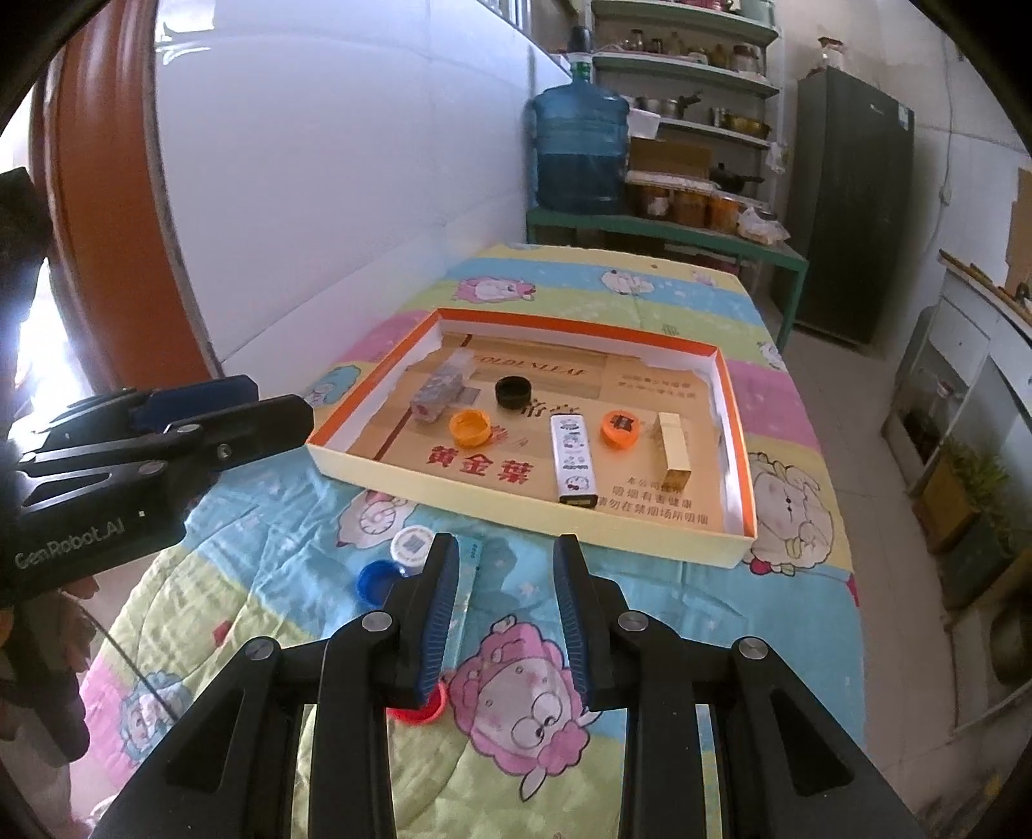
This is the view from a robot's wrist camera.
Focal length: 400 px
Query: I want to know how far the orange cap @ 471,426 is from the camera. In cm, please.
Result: 30.5
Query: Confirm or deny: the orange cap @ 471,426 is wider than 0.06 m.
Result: Nope
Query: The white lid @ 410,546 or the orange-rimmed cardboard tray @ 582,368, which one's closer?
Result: white lid
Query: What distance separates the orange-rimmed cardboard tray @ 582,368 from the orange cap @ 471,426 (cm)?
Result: 13.3
